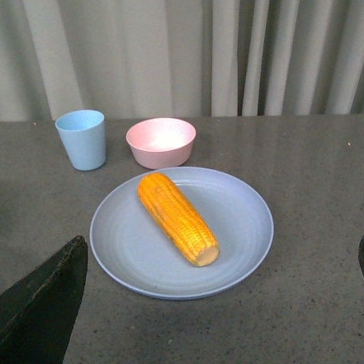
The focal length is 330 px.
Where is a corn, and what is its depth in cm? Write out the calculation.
Pixel: (177, 218)
Endpoints: (164, 231), (193, 207)
Span in pixels = √((193 - 164)² + (231 - 207)²) = 38 px
Actual span ≈ 4.5 cm
Depth = focal length · actual span / span in pixels = 330 · 4.5 / 38 = 39.1 cm
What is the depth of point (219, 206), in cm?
46.2
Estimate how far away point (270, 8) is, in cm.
60.9
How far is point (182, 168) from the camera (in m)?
0.502
